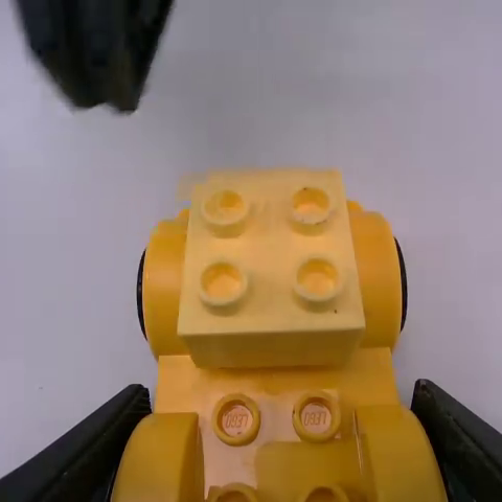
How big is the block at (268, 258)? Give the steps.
Actual size ≈ 4.0 cm
Edges: (267, 171), (271, 366)
Apparent size = √((271 − 267)² + (366 − 171)²) = 195 px
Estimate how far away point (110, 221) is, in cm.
13.2
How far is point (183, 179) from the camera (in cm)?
13.9
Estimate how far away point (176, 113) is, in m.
0.154
